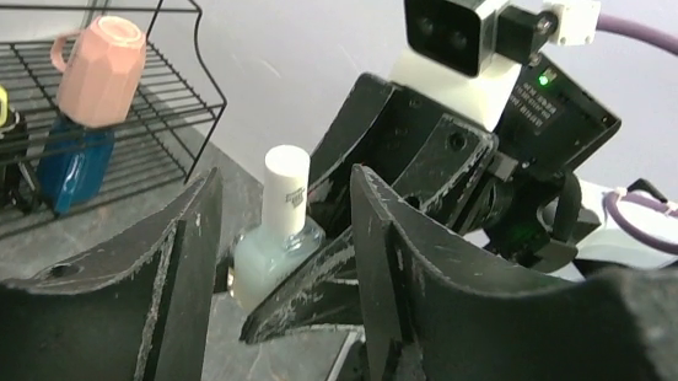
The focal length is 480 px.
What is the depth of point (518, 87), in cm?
26.5
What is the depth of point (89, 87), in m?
0.528
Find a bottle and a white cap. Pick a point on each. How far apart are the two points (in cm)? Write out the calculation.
Bottle: at (267, 252), depth ~ 17.7 cm
White cap: at (286, 178), depth ~ 15.9 cm
Difference across the image ~ 3.0 cm
Depth difference = 17.7 - 15.9 = 1.8 cm
Total distance = sqrt(difference across the image**2 + depth difference**2) = sqrt(3.0**2 + 1.8**2) = 3.5 cm
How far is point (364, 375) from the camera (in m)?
0.589
